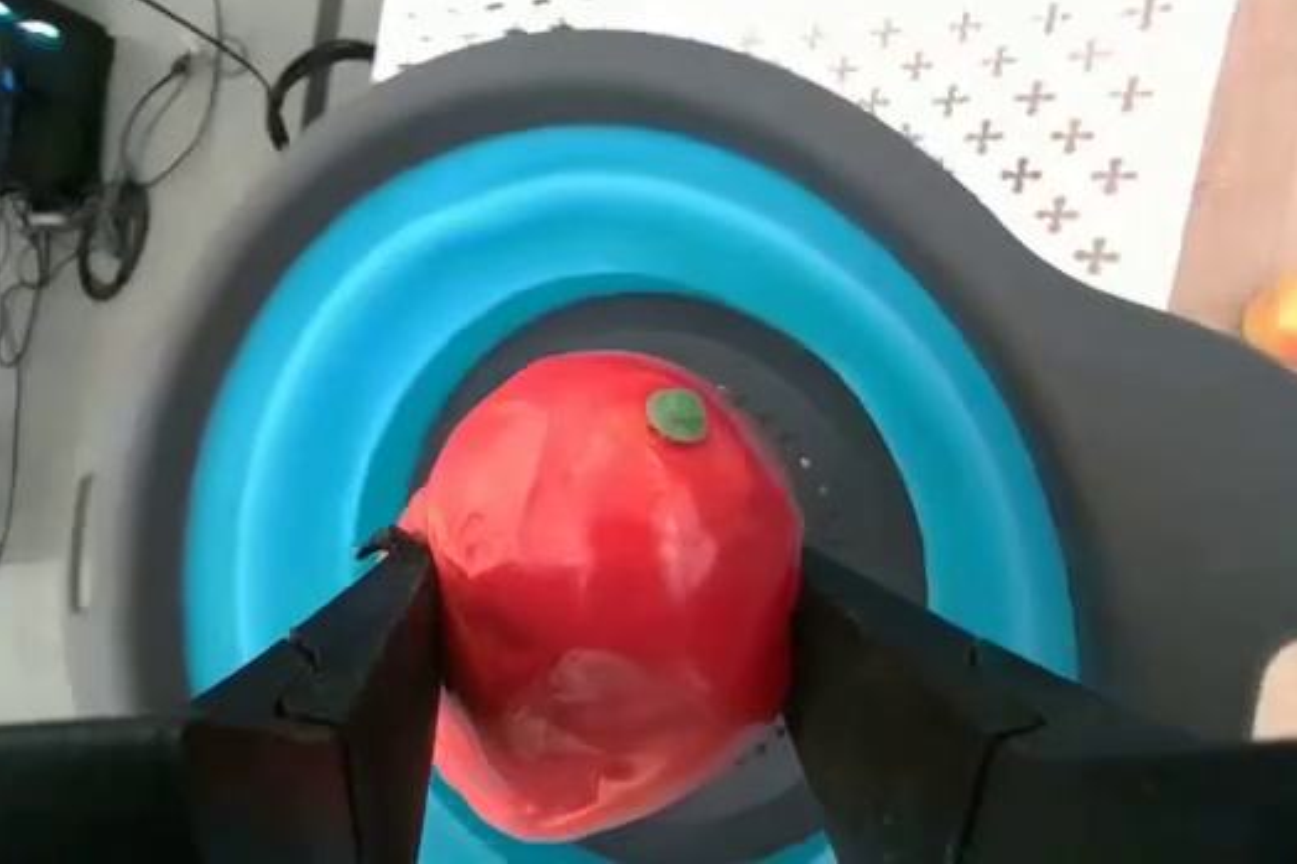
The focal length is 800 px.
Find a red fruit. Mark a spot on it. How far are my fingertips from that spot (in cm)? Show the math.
Where the fingertips would meet: at (607, 566), depth ≈ 11.0 cm
Red fruit: at (602, 513), depth ≈ 8.4 cm
Forward = object depth - fingertip depth = 8.4 - 11.0 = -2.6 cm
Right of the fingertips ≈ -0.3 cm
Down from the fingertips ≈ -1.0 cm
Straight-line distance = sqrt(forward^2 + right^2 + down^2) = sqrt((-2.6)^2 + (-0.3)^2 + (-1.0)^2) = 2.8 cm
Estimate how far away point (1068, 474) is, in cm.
9.0
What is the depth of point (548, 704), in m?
0.087
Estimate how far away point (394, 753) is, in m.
0.071
